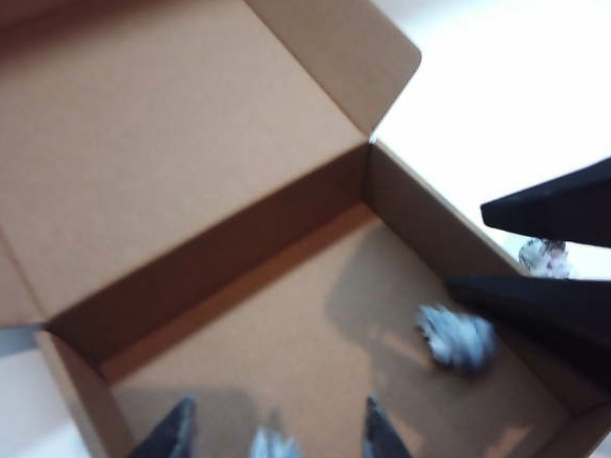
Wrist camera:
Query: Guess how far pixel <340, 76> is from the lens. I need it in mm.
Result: 293 millimeters.
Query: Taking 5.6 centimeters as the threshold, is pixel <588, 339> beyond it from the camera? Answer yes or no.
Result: Yes.
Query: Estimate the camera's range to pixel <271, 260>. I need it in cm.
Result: 30.7 centimeters.
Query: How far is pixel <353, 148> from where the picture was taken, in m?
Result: 0.282 meters.
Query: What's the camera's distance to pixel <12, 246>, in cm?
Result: 23.8 centimeters.
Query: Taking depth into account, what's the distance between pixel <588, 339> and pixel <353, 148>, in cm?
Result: 17.9 centimeters.
